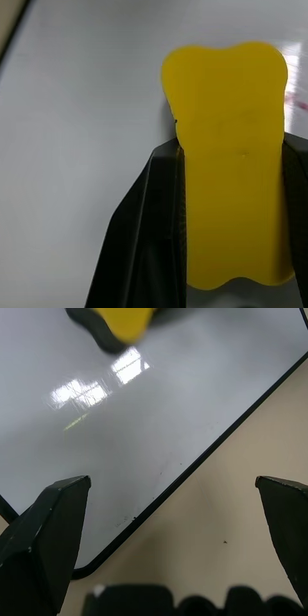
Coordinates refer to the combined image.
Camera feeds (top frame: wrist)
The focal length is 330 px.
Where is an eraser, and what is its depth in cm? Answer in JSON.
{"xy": [232, 185], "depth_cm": 8.5}
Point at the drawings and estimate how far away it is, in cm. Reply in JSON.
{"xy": [300, 104], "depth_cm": 11.3}
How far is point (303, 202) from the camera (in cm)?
7.2
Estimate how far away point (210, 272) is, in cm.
8.1
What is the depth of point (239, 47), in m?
0.092
